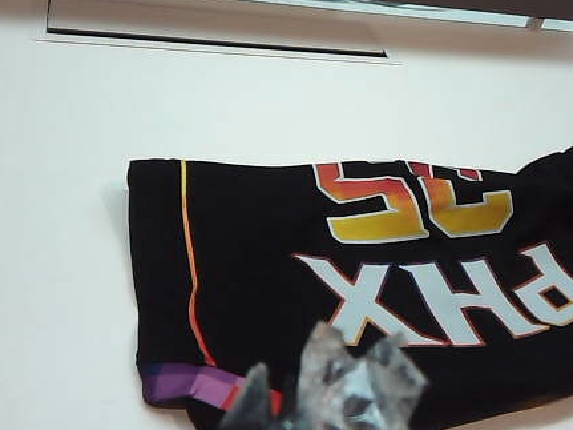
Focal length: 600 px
Figure out whether the basketball jersey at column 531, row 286 lies left or right of the hand.
=> Right.
What distance is the basketball jersey from the camera at in millimeters?
=> It's about 430 millimetres away.
